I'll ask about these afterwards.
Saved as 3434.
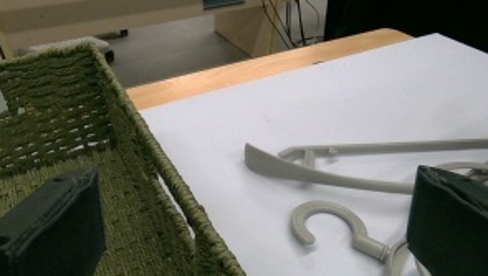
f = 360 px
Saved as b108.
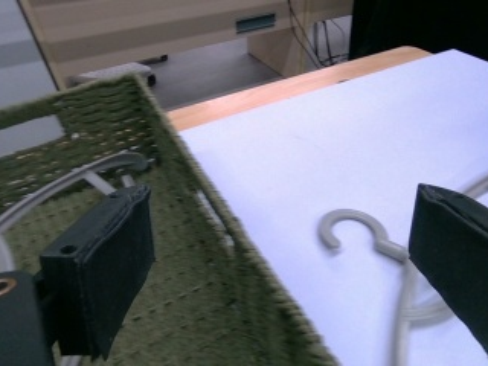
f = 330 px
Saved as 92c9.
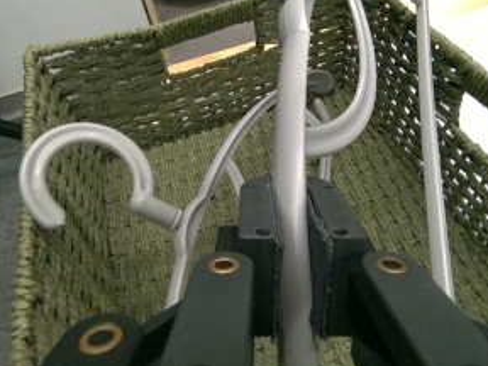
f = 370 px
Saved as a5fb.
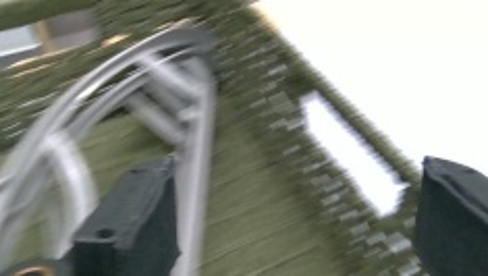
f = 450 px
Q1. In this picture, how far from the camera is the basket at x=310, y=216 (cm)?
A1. 29.1 centimeters

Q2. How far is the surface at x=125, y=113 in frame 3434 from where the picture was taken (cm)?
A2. 24.7 centimeters

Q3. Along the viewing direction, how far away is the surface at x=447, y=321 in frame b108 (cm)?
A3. 25.6 centimeters

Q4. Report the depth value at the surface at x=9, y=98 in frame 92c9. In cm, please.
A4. 130.2 centimeters

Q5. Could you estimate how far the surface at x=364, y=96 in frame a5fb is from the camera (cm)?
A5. 40.0 centimeters

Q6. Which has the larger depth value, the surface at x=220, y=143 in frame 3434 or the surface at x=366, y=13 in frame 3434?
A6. the surface at x=366, y=13 in frame 3434

